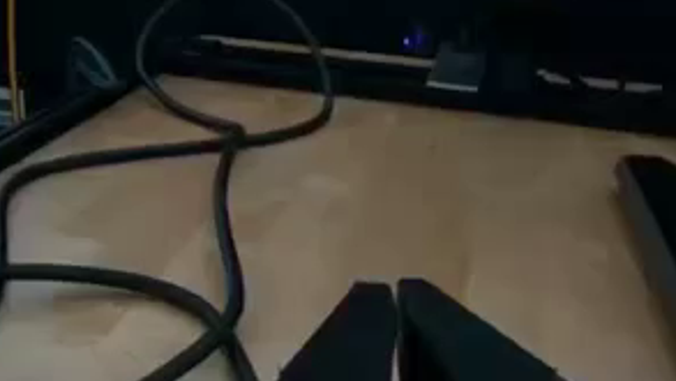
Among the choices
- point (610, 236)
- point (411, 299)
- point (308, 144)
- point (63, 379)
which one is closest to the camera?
point (411, 299)

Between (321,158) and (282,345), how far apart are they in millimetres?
259

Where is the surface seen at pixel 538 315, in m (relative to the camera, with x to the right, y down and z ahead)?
(0.116, 0.072, 0.439)

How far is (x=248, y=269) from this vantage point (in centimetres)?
46.4

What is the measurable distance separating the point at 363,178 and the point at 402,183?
31 millimetres

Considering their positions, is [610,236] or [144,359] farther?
[610,236]

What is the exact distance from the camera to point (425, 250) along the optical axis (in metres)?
0.50

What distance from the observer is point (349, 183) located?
0.59 m

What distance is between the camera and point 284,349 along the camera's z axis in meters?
0.40

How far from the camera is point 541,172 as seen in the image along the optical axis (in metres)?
0.64

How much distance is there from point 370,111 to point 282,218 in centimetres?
24.8

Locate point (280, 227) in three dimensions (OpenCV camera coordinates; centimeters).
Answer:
(-4.0, 2.5, 51.3)

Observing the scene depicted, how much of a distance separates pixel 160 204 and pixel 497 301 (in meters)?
0.24

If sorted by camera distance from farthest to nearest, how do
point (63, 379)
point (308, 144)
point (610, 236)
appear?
point (308, 144) > point (610, 236) > point (63, 379)

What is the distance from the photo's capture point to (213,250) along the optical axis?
1.577 ft

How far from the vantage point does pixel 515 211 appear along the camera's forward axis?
1.844 feet

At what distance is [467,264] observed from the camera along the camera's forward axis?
48.5 centimetres

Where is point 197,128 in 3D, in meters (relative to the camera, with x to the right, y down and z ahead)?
(-0.126, -0.056, 0.665)

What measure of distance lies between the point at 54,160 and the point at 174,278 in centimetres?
18.9

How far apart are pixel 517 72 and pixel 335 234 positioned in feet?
1.03

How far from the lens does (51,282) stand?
17.09 inches

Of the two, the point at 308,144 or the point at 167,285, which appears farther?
the point at 308,144
